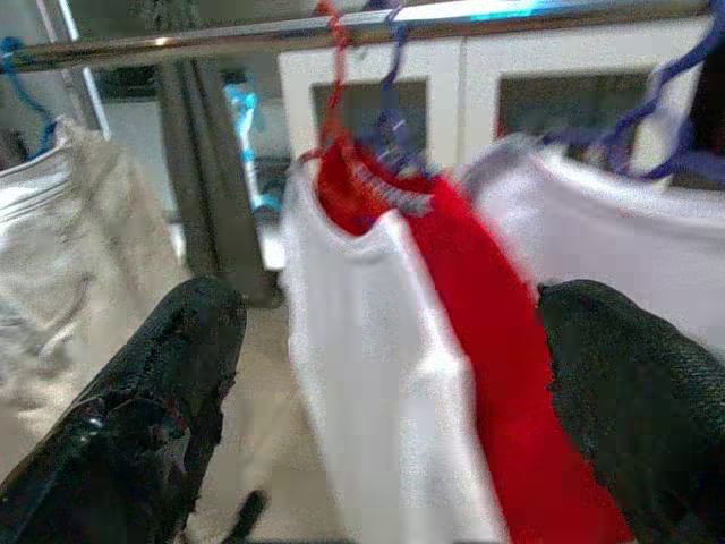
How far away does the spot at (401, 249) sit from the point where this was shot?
25cm
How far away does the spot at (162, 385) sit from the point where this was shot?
7cm
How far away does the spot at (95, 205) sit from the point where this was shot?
42cm
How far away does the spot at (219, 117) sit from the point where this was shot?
118cm
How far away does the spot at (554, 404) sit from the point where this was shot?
10cm
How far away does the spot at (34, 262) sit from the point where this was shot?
35cm
